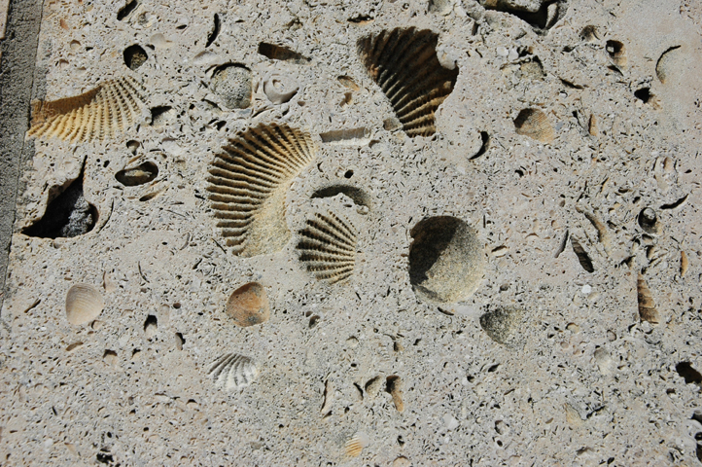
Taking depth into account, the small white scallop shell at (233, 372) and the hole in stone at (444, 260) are 89 mm apart.
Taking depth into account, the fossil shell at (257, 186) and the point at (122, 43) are 78 mm apart.
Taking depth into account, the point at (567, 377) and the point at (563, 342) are 12 mm apart.
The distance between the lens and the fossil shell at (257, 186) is 271 mm.
